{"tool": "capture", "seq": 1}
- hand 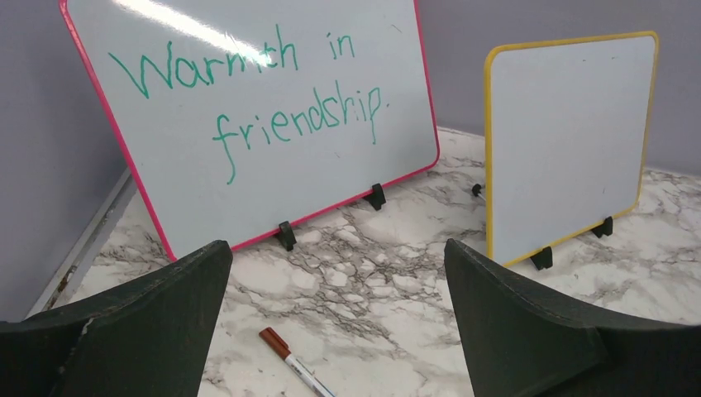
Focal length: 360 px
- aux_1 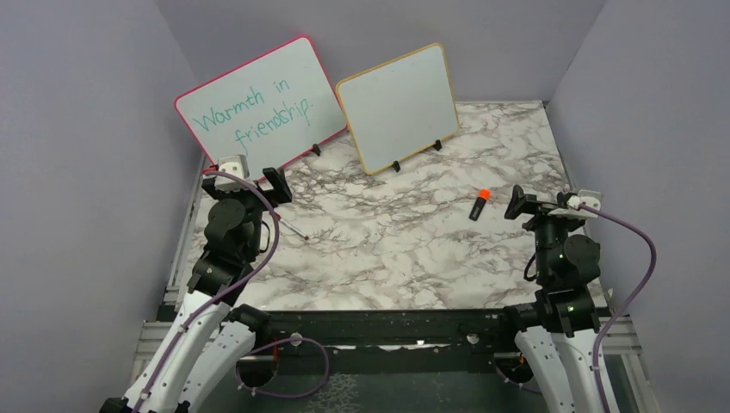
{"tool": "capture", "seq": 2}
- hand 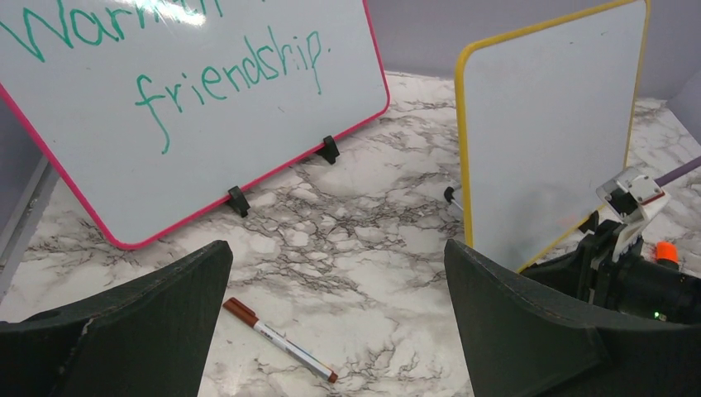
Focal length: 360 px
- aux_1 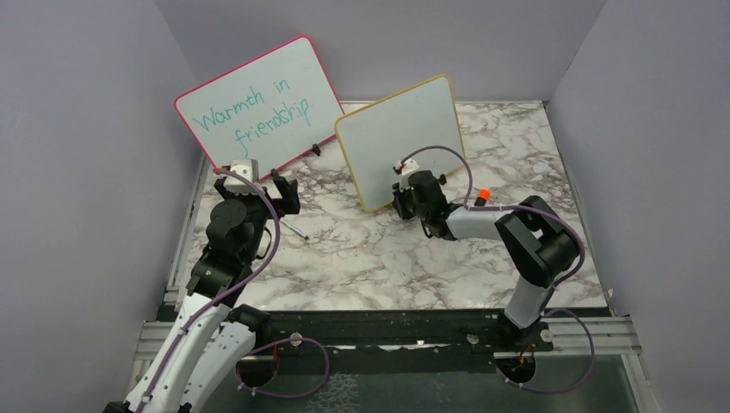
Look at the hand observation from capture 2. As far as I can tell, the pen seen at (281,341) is 14 inches from the camera.
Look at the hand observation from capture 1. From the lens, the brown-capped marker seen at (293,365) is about 15 inches away.
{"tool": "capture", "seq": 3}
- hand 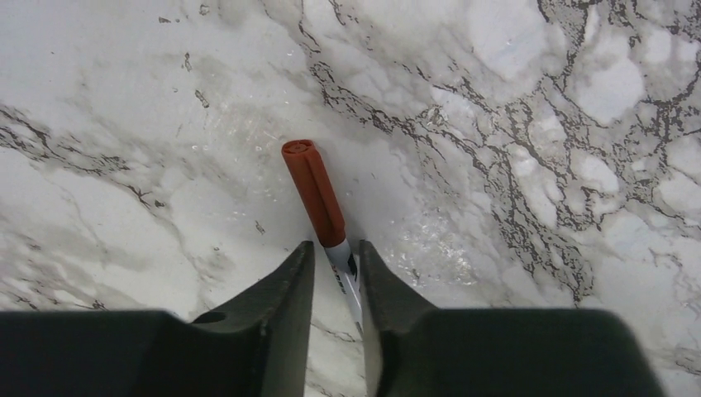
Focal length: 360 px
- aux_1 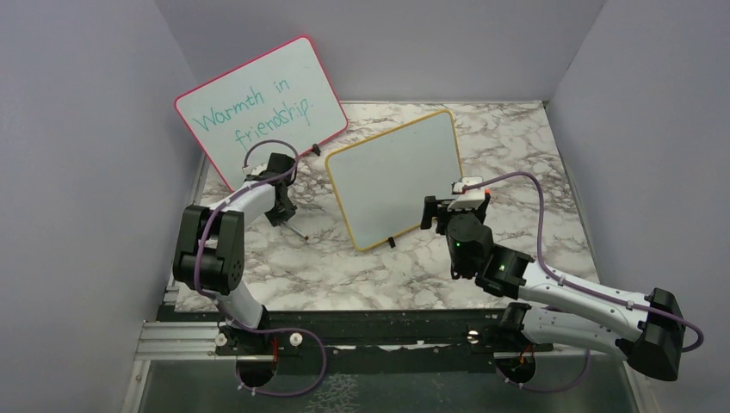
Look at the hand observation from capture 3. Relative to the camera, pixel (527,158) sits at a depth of 5 inches.
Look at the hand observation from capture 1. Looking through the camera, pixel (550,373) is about 3 inches away.
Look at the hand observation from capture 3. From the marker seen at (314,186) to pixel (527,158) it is 3 inches.
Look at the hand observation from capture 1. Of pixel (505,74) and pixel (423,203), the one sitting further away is pixel (423,203).
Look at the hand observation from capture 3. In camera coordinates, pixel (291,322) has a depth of 4 inches.
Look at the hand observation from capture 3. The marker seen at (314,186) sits 5 inches from the camera.
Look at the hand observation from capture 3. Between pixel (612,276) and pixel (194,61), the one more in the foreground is pixel (194,61).
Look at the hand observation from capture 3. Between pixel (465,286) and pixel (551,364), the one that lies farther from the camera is pixel (465,286).
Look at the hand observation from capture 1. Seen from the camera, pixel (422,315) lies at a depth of 18 inches.
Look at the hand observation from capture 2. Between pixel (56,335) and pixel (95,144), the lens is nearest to pixel (56,335).
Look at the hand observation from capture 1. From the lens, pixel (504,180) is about 17 inches away.
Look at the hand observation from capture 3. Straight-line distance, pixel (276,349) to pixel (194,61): 4 inches.
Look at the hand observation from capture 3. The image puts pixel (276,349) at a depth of 3 inches.
